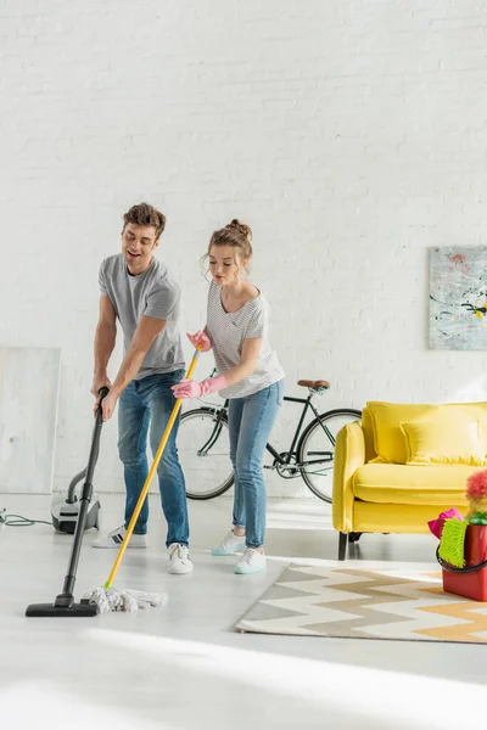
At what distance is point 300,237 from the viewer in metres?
6.36

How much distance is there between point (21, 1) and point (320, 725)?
630 centimetres

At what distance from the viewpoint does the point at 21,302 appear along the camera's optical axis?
6.70 metres

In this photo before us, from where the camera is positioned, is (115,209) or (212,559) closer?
(212,559)

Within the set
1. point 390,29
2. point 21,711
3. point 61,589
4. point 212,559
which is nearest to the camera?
point 21,711

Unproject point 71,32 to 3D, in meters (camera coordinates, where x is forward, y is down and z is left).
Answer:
(6.70, -2.49, 1.29)

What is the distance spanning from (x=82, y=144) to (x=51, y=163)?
0.89 feet

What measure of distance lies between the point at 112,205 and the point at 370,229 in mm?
1899

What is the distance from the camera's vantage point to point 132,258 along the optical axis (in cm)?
360

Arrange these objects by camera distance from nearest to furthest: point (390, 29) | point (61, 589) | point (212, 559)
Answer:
point (61, 589) < point (212, 559) < point (390, 29)

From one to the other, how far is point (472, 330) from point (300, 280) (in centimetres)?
124

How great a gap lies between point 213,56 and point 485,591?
15.3 ft

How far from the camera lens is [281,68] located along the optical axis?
21.0 ft

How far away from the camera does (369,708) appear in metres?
2.02

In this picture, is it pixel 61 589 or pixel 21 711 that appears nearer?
pixel 21 711

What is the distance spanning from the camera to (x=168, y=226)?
6539 millimetres

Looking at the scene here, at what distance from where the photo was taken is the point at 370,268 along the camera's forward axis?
6.27 m

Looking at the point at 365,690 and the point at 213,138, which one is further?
the point at 213,138

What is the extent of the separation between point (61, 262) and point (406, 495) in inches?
145

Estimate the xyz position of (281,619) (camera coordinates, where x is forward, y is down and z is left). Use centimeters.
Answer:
(282, 80, -12)

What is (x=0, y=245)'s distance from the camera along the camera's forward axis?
6746 millimetres

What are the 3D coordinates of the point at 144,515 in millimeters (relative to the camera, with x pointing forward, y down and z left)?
(4281, 718, 474)

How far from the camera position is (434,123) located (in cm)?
623
